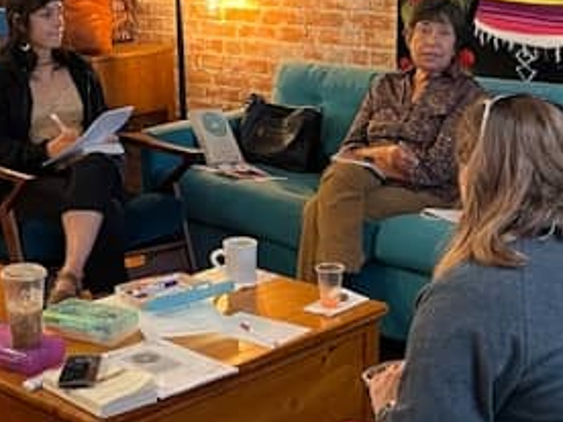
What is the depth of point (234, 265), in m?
3.049
